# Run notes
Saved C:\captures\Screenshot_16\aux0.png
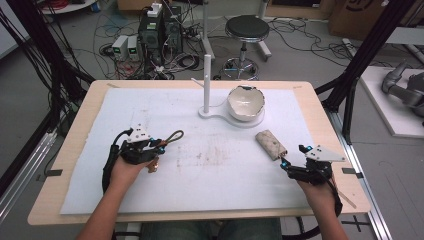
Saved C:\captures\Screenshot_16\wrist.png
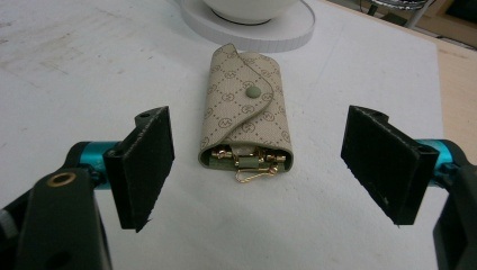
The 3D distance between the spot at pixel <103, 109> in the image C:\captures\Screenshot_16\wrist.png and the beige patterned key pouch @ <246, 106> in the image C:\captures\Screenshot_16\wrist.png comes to 0.106 m.
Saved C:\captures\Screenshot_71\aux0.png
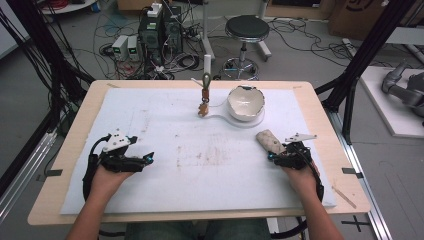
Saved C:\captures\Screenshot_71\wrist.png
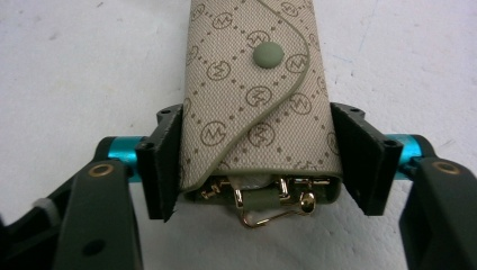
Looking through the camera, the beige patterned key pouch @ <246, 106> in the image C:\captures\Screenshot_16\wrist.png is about 0.158 m away.
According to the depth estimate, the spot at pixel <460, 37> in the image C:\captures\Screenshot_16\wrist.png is 2.133 m from the camera.
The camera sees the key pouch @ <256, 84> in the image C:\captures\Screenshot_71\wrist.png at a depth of 0.081 m.
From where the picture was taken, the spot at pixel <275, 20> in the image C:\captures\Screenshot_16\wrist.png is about 0.284 m away.
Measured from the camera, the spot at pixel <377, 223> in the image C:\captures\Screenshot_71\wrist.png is 0.091 m away.
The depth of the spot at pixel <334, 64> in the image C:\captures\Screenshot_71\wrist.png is 0.125 m.
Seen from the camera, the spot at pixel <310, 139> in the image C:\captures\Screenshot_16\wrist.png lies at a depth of 0.189 m.
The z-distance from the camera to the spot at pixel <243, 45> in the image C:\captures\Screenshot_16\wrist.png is 0.253 m.
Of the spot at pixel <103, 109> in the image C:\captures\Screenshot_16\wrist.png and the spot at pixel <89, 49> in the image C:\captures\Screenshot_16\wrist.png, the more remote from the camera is the spot at pixel <89, 49> in the image C:\captures\Screenshot_16\wrist.png.
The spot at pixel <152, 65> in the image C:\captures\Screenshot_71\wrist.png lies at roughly 0.119 m from the camera.
